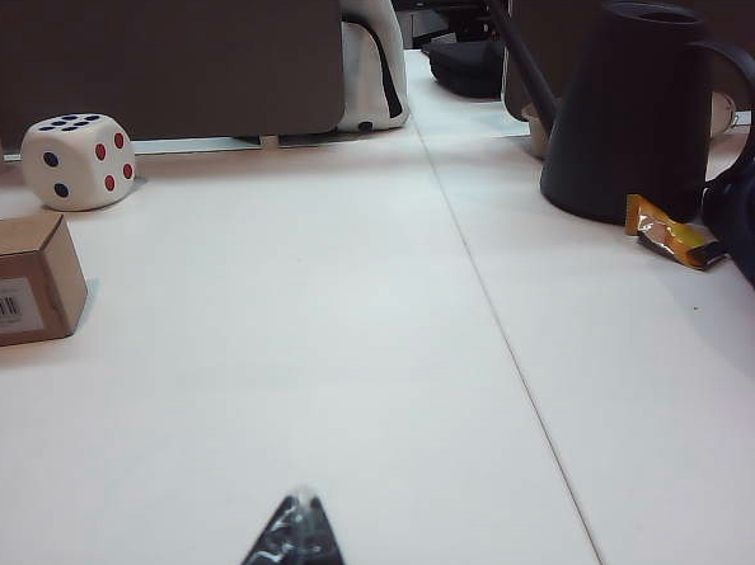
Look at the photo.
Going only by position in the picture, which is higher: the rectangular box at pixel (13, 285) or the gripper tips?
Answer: The rectangular box at pixel (13, 285).
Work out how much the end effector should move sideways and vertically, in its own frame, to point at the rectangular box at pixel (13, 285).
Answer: 217 mm left; 121 mm down.
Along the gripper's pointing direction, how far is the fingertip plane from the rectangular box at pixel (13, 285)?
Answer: 249 mm.
